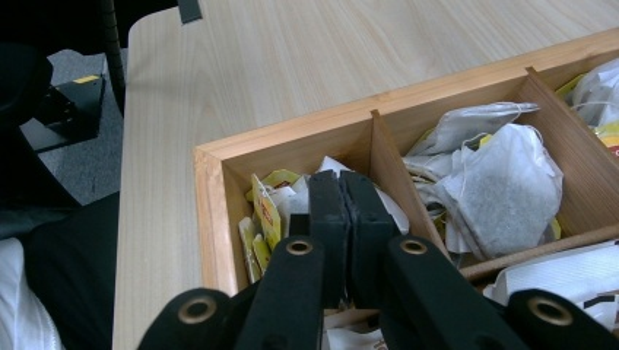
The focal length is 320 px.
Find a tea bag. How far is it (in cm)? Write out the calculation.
Position in the image: (467, 121)
Endpoints: (461, 108), (474, 135)
Span in pixels = √((474 - 461)² + (135 - 108)²) = 30 px
Physical span ≈ 1.3 cm
Depth = focal length × physical span / span in pixels = 320 × 1.3 / 30 = 13.9 cm
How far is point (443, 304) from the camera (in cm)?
5.4
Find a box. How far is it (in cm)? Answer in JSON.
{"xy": [364, 131], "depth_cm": 13.9}
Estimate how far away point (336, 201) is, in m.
0.088
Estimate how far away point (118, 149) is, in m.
1.071
